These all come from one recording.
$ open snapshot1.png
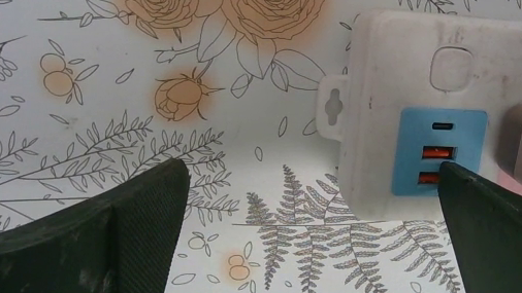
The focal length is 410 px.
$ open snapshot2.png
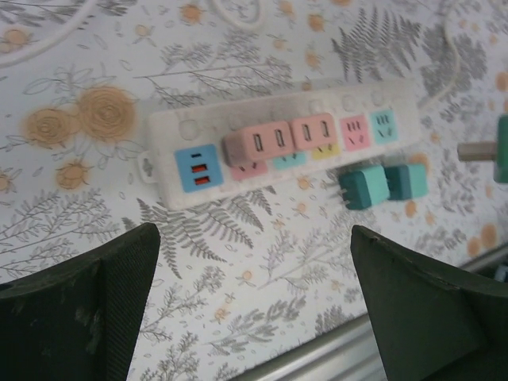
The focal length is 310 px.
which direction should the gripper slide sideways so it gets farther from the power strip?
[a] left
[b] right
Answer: a
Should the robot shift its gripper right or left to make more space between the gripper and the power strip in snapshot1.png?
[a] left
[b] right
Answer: a
